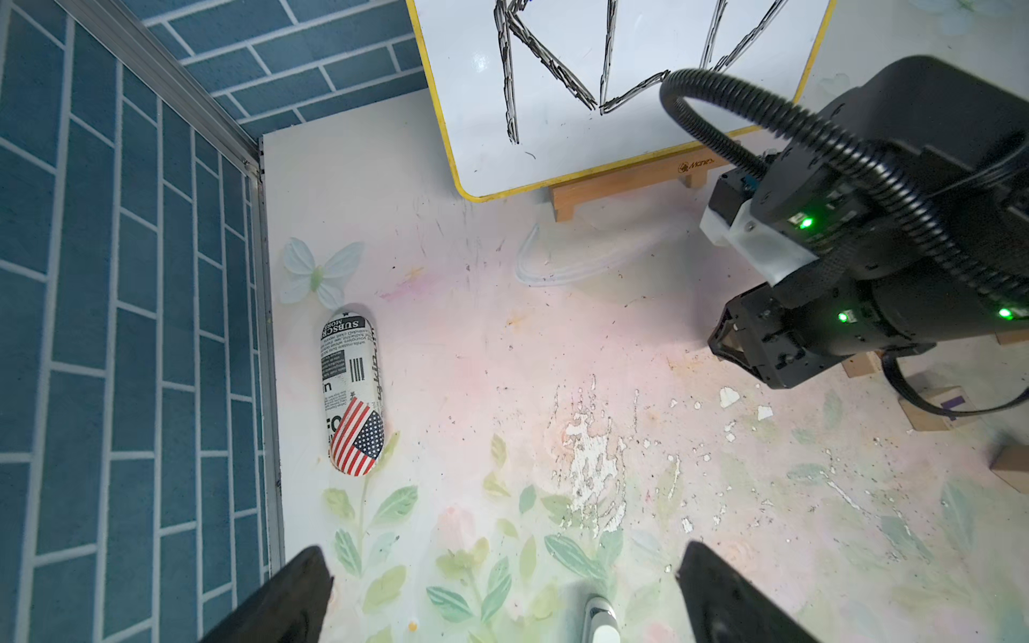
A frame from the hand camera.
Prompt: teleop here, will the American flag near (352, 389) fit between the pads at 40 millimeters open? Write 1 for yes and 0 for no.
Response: 0

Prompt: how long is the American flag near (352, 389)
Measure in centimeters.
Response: 16.1

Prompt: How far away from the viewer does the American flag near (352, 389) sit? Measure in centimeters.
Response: 37.0

